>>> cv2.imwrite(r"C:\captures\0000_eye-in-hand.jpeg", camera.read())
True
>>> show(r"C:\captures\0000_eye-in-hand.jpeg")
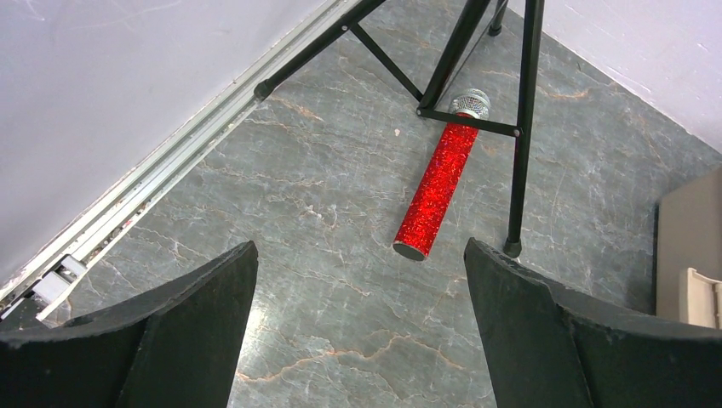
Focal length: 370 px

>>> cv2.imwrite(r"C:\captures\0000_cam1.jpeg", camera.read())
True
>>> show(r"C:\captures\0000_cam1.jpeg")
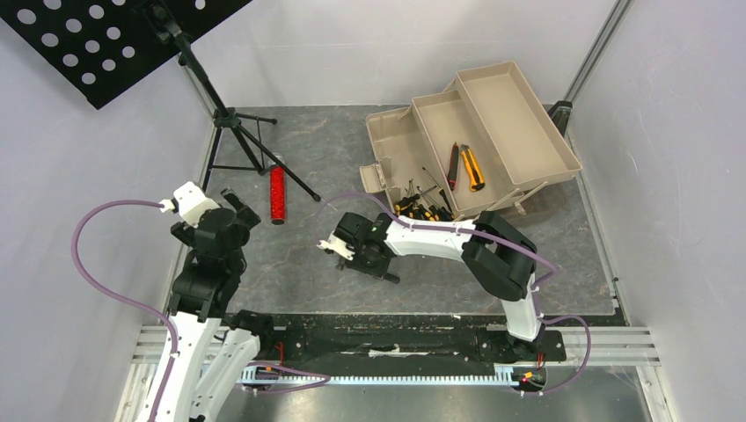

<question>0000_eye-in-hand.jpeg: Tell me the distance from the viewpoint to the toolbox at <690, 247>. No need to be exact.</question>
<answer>~42 cm</answer>
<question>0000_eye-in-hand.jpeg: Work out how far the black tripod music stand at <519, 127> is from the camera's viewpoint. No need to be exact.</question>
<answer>~33 cm</answer>
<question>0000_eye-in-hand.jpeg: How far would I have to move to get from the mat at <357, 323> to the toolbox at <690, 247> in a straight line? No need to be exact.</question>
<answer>~39 cm</answer>
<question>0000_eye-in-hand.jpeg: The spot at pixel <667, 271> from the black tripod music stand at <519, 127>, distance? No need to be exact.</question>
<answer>~29 cm</answer>
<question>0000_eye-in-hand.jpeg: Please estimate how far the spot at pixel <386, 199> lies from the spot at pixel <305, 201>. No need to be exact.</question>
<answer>~9 cm</answer>
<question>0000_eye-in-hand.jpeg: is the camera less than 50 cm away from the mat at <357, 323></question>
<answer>yes</answer>
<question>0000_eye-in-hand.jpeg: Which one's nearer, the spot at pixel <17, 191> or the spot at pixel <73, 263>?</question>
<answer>the spot at pixel <17, 191></answer>
